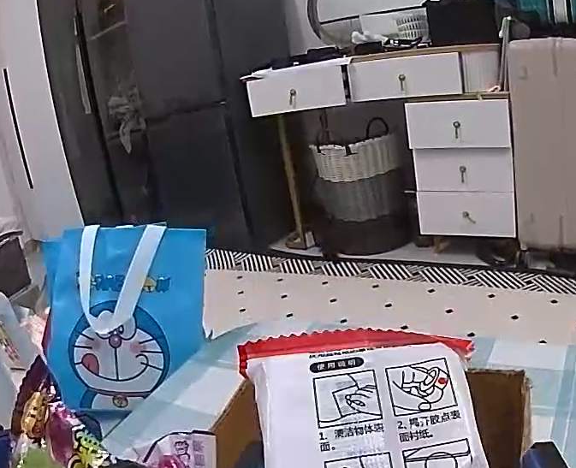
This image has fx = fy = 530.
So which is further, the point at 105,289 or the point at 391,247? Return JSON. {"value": "point at 391,247"}
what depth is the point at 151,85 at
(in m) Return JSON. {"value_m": 2.35}
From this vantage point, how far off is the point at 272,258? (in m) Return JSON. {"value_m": 2.35}
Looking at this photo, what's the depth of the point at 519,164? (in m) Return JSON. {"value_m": 1.64}
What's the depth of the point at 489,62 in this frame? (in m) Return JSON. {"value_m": 1.61}
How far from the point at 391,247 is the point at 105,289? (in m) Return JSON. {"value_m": 1.64}
